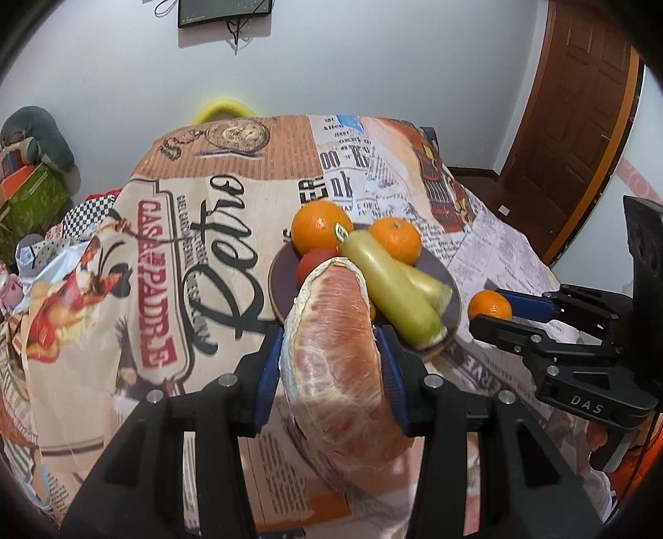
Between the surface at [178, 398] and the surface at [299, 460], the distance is 12.7 cm.
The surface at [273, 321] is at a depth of 22.0 cm.
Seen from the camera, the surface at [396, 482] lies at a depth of 13.5 cm.
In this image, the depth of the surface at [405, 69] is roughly 103.2 cm.
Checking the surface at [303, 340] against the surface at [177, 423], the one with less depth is the surface at [177, 423].
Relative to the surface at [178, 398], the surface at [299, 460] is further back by 7.8 cm.
